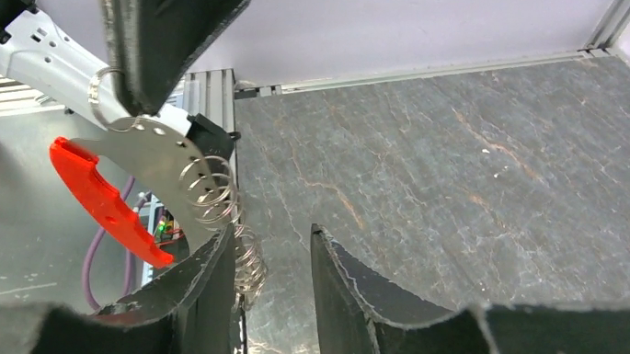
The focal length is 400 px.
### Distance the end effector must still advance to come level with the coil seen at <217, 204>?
Estimated 23 mm.

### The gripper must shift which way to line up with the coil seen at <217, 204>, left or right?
Left!

